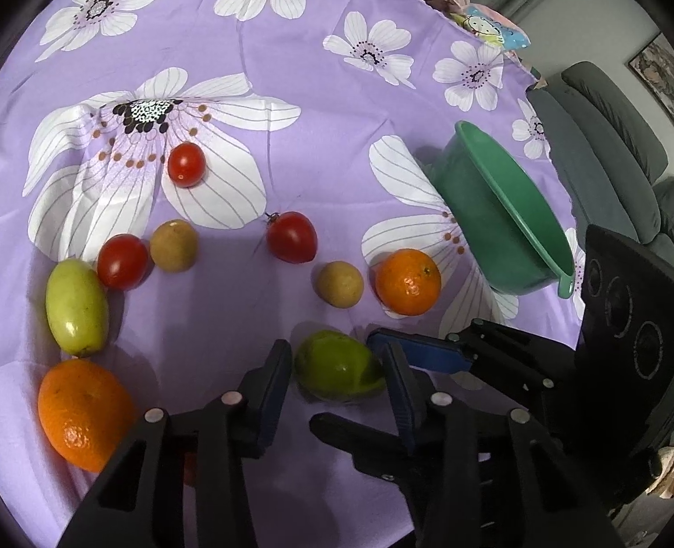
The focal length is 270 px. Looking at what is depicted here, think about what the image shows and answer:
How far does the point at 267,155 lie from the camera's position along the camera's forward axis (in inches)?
7.07

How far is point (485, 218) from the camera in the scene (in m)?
0.179

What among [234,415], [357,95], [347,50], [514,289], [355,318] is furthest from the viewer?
[347,50]

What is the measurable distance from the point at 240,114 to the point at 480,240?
207 millimetres

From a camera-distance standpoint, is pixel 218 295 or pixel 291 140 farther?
pixel 291 140

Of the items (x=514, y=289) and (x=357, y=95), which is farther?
(x=357, y=95)

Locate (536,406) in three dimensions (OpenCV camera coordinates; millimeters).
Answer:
(96, 64, 91)

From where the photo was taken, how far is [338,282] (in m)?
0.142

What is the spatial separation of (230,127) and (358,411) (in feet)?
0.661

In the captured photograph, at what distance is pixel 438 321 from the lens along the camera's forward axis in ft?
0.581

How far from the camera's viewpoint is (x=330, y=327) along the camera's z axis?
14.9cm

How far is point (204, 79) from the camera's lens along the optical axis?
0.198 metres

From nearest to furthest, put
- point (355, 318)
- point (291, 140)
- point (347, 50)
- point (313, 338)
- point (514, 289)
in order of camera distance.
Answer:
point (313, 338) < point (355, 318) < point (291, 140) < point (514, 289) < point (347, 50)

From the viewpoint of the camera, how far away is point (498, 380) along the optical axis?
4.52 inches

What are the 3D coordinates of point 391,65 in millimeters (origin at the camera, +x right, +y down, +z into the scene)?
(125, -490, 480)

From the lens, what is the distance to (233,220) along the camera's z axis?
0.154m

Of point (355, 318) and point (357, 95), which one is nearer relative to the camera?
point (355, 318)

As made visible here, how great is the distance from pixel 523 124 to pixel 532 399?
830 millimetres

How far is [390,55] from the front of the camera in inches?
18.42

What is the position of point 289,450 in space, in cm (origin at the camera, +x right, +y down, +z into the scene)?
(-2.3, 8.4, 10.7)

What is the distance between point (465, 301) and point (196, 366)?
17.6cm

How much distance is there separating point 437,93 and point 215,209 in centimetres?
67.0

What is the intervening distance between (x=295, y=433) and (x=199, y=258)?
104 mm
